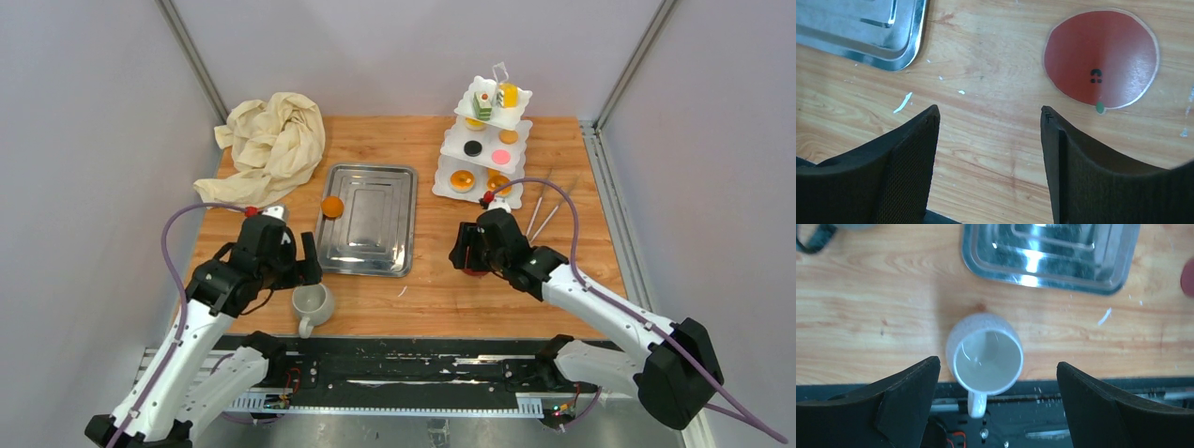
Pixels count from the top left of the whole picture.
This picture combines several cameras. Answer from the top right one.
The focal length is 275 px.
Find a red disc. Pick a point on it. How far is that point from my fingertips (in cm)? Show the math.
Where the fingertips would meet: pixel (991, 113), depth: about 14.9 cm
Red disc: pixel (1102, 59), depth: about 22.0 cm
Forward = object depth - fingertip depth = 22.0 - 14.9 = 7.1 cm
Right of the fingertips: about 8.7 cm
Down from the fingertips: about -3.4 cm
Total distance = sqrt(forward^2 + right^2 + down^2) = sqrt(7.1^2 + 8.7^2 + (-3.4)^2) = 11.7 cm
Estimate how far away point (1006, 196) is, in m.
0.263
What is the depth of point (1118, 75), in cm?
21.8
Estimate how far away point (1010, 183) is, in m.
0.260
